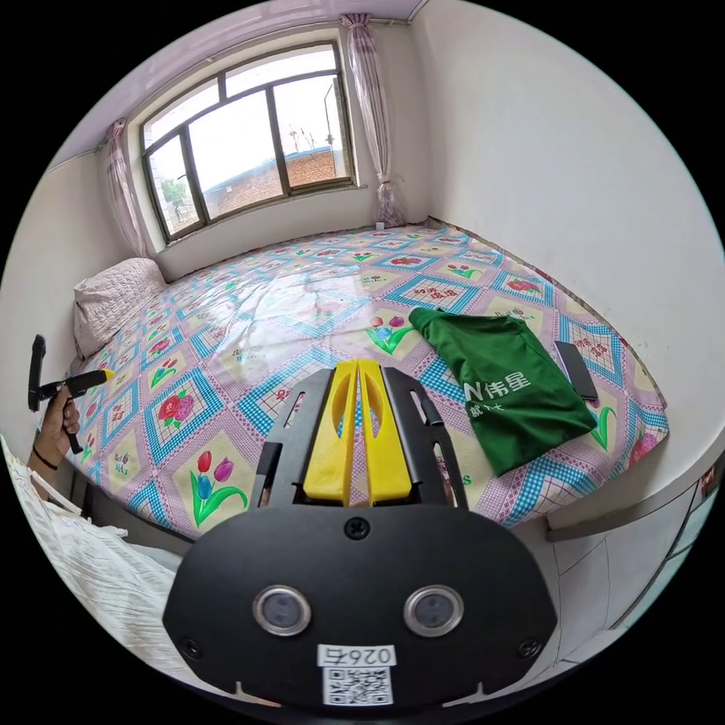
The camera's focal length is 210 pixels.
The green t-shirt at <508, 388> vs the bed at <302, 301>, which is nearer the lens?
The green t-shirt is the nearer one.
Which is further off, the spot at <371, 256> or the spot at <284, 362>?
The spot at <371, 256> is farther.
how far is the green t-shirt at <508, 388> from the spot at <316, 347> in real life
Close to 472 mm.
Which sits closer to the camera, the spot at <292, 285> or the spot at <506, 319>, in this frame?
The spot at <506, 319>, by the look of it.
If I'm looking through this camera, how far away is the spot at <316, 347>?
I'd say 562 mm.
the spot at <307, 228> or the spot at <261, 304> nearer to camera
I'd say the spot at <261, 304>.
